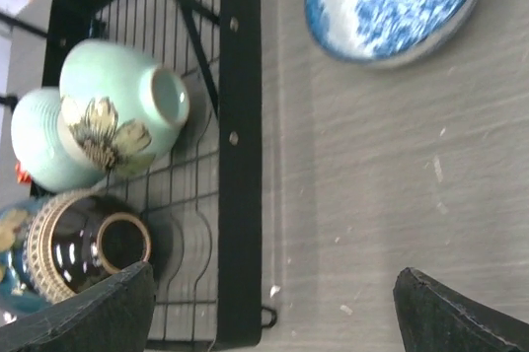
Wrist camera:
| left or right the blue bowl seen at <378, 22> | right |
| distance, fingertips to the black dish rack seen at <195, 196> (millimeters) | 260 |
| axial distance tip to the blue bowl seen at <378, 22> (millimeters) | 221 |
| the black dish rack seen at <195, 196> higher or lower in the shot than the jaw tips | higher |
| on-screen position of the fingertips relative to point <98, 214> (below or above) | below |
